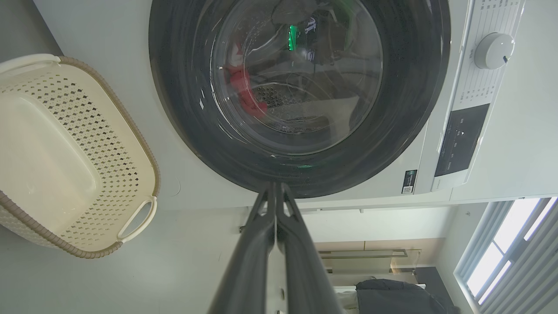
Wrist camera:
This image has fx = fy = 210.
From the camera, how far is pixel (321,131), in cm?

Pixel (321,131) lies at roughly 42.4 centimeters from the camera.

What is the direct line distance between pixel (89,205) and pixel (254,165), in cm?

The vector from pixel (89,205) to pixel (254,165) has a length of 31.1 centimeters.

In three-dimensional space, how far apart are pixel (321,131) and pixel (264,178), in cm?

Measured in 3D, the distance from pixel (321,131) to pixel (264,178) is 15.0 centimeters.

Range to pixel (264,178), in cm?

From the lens, pixel (264,178) is about 43.8 centimeters away.

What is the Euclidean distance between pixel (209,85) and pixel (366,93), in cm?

Measured point to point, pixel (209,85) and pixel (366,93) are 28.3 centimeters apart.

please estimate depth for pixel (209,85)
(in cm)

The scene depth at pixel (209,85) is 38.8 centimeters.

